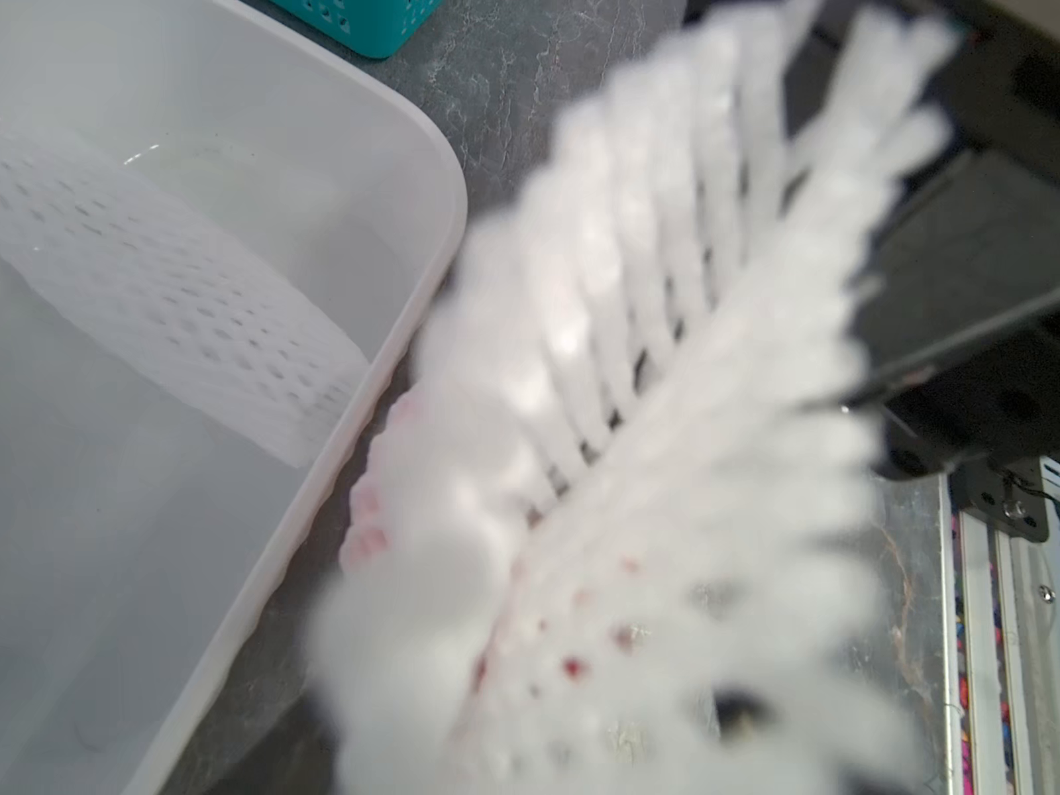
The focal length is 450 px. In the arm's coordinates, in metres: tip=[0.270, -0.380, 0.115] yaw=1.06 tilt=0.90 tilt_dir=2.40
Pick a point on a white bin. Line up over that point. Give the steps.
White bin: at (106, 528)
Where the gripper would land: (481, 620)
Offset right in the picture ≈ -0.133 m
Offset up in the picture ≈ 0.030 m
Picture right, in the arm's axes = (cos(yaw), sin(yaw)) = (cos(1.06), sin(1.06)) = (0.489, 0.872)
Picture up, in the arm's axes = (-sin(yaw), cos(yaw)) = (-0.872, 0.489)
Move = offset right × picture right + offset up × picture up = -0.133 × (0.489, 0.872) + 0.030 × (-0.872, 0.489) = (-0.091, -0.101) m
New position = tip + move = (0.270, -0.380) + (-0.091, -0.101) = (0.179, -0.481) m
Length of the move = √((-0.091)² + (-0.101)²) = 0.136 m
Lined up before the move (within 0.02 m)? 0.136 ≥ 0.02, so no
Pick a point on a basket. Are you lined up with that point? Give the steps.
Basket: at (371, 26)
Where the gripper would land: (481, 620)
Offset right in the picture ≈ -0.075 m
Offset up in the picture ≈ 0.265 m
Picture right, in the arm's axes = (cos(yaw), sin(yaw)) = (cos(1.06), sin(1.06)) = (0.489, 0.872)
Picture up, in the arm's axes = (-sin(yaw), cos(yaw)) = (-0.872, 0.489)
Move = offset right × picture right + offset up × picture up = -0.075 × (0.489, 0.872) + 0.265 × (-0.872, 0.489) = (-0.268, 0.064) m
New position = tip + move = (0.270, -0.380) + (-0.268, 0.064) = (0.002, -0.316) m
Length of the move = √((-0.268)² + 0.064²) = 0.276 m
Lined up (within 0.02 m)? 0.276 ≥ 0.02, so no
